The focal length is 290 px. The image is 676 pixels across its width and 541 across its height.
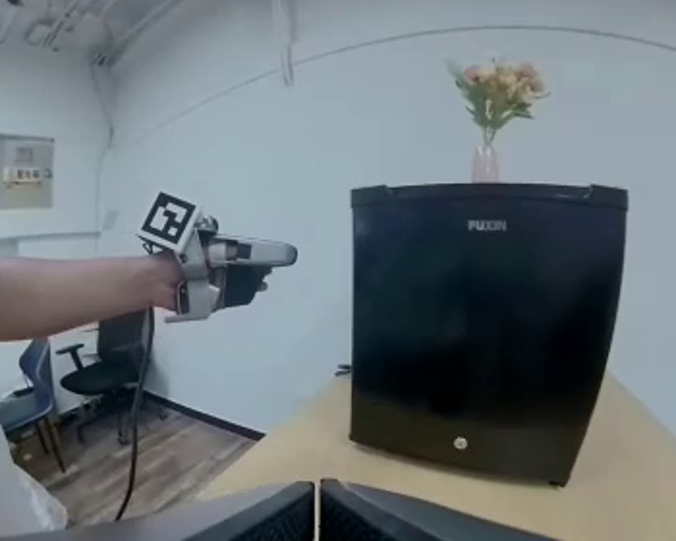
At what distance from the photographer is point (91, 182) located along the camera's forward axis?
78.00 inches

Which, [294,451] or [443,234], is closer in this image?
[443,234]

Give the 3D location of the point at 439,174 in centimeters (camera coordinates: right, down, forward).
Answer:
(40.7, -39.5, 117.6)

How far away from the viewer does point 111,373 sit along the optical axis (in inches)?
63.46

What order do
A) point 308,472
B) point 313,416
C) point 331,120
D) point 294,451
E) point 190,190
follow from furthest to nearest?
point 190,190, point 331,120, point 313,416, point 294,451, point 308,472

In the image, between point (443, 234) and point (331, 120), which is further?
point (331, 120)

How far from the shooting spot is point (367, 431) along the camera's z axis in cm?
48.1

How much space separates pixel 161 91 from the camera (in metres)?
1.792

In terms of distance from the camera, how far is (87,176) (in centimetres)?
195.1

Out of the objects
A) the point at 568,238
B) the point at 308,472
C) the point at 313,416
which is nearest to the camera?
the point at 568,238

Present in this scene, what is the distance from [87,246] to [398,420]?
2.657m

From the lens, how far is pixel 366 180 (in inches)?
50.78

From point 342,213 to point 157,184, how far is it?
137.5 centimetres

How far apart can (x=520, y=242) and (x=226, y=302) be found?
0.414m

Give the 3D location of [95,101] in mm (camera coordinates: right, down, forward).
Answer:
(-1964, -1543, 1942)

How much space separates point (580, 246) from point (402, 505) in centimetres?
43.3

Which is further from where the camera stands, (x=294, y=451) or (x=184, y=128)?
(x=184, y=128)

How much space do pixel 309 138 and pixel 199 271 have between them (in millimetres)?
1233

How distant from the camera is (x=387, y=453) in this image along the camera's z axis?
489 mm

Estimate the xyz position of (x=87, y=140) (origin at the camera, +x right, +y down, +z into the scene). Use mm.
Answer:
(-1990, -1184, 1924)

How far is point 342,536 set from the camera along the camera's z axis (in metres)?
0.069

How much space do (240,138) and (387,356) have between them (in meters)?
1.507

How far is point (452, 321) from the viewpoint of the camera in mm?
419
